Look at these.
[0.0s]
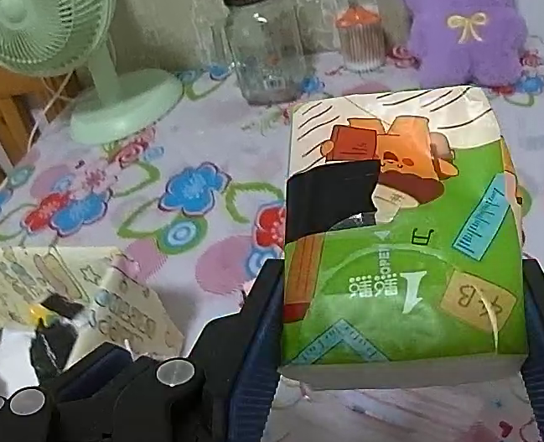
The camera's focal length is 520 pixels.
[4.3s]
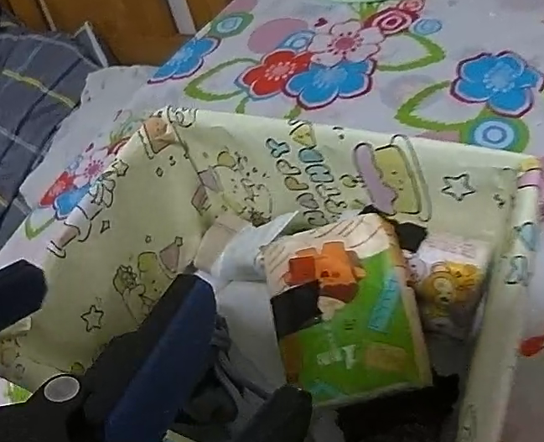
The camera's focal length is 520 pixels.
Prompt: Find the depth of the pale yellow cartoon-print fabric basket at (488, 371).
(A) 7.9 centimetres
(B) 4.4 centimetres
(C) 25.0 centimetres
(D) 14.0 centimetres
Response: (D)

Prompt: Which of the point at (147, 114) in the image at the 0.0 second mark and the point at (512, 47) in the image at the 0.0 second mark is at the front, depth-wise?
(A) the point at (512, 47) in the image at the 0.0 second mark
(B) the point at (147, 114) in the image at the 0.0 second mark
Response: (A)

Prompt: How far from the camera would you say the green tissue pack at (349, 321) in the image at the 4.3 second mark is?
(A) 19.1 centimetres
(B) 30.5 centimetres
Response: (A)

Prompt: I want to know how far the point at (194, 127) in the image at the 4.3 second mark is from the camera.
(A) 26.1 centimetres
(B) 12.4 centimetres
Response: (A)

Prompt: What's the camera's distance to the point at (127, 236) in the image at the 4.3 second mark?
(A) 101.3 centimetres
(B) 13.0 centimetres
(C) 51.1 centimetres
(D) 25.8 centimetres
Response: (D)

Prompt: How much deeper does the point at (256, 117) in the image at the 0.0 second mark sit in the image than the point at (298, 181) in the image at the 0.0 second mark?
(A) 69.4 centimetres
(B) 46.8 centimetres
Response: (B)

